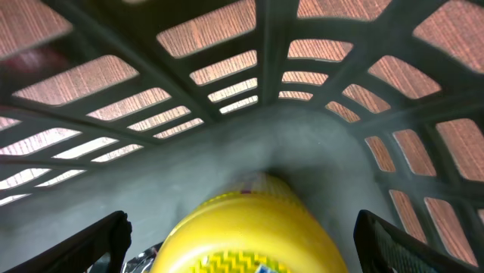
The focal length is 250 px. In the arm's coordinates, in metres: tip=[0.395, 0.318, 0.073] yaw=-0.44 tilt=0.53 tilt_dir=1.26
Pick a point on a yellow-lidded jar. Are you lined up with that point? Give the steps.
Yellow-lidded jar: at (251, 232)
Going straight down, the gripper lands at: (239, 223)
Offset right in the image: about 0.006 m
Offset up in the image: about 0.010 m (measured parallel to the ground, though from here the point appears below the landing spot)
Image right, in the arm's axes = (cos(yaw), sin(yaw)) = (cos(-0.44), sin(-0.44)) = (0.905, -0.426)
Image up, in the arm's axes = (-sin(yaw), cos(yaw)) = (0.426, 0.905)
Move = offset right * image right + offset up * image up = 0.006 * (0.905, -0.426) + 0.010 * (0.426, 0.905) = (0.010, 0.006) m
Target = tip + move = (0.395, 0.318) + (0.010, 0.006) = (0.405, 0.324) m
Distance to move = sqrt(0.010^2 + 0.006^2) = 0.012 m
Lined up (within 0.02 m)? 0.012 < 0.02, so yes
